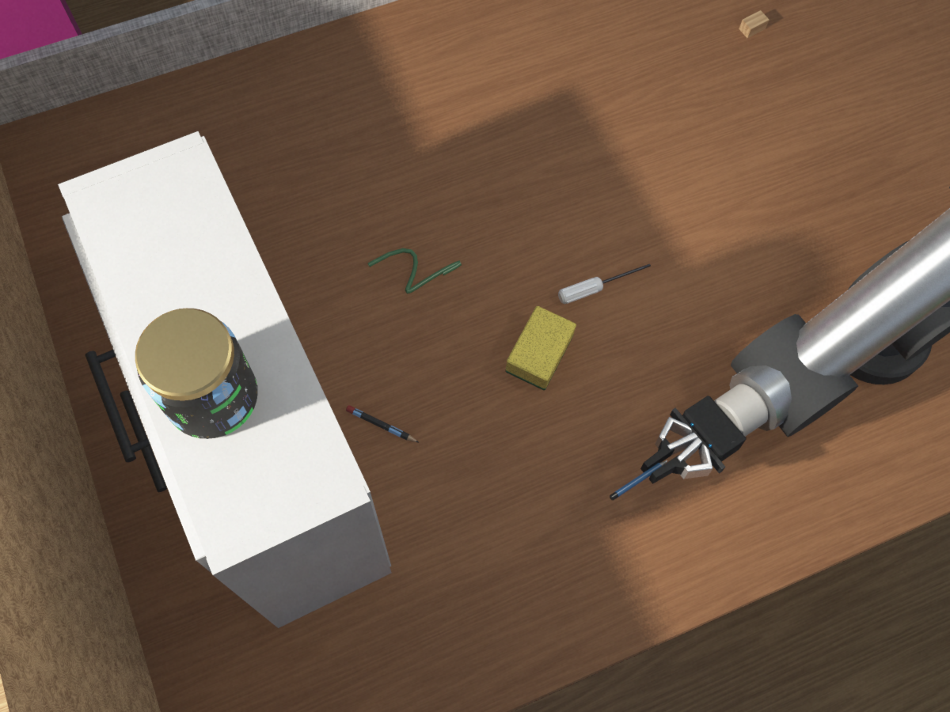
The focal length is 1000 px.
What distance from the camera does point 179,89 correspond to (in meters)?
1.545

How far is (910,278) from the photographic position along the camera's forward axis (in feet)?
3.772

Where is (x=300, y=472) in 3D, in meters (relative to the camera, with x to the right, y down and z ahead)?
(-0.163, 0.109, 0.935)

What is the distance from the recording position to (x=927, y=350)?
1369 millimetres

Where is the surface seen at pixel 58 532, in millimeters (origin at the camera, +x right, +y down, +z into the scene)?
(-446, 188, 1069)

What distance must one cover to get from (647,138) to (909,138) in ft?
1.335

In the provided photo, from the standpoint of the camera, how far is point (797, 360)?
123.6 cm

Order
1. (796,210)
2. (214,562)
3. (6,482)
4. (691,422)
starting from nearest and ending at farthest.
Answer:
1. (214,562)
2. (6,482)
3. (691,422)
4. (796,210)

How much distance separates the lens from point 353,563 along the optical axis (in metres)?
1.123

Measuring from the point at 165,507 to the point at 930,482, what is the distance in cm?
101.1

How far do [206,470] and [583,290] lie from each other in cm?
65.2

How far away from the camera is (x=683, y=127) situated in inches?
60.67

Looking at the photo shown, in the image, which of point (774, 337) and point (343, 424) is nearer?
point (774, 337)

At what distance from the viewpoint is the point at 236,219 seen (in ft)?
3.400

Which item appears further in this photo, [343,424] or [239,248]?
[343,424]

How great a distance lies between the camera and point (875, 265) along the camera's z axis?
1265 mm

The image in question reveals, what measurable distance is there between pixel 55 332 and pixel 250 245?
0.510 metres

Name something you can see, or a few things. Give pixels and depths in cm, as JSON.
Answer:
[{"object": "screwdriver", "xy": [589, 287], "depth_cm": 140.8}, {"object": "pen", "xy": [636, 481], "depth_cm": 120.5}]
